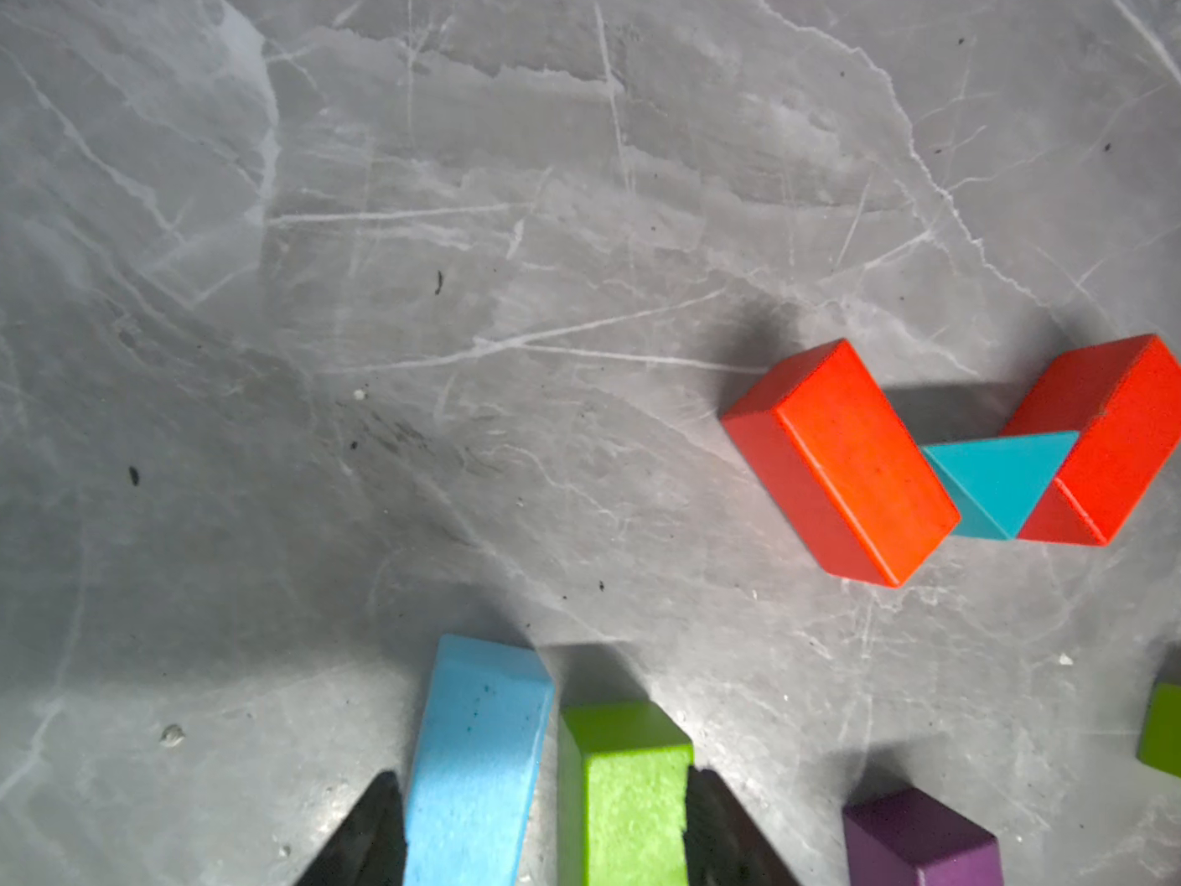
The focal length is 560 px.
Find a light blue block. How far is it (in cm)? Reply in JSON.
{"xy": [998, 474], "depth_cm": 15.9}
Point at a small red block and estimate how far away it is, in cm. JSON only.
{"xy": [814, 426], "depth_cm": 14.8}
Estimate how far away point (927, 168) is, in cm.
19.1
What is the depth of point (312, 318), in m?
0.150
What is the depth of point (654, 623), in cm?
16.9
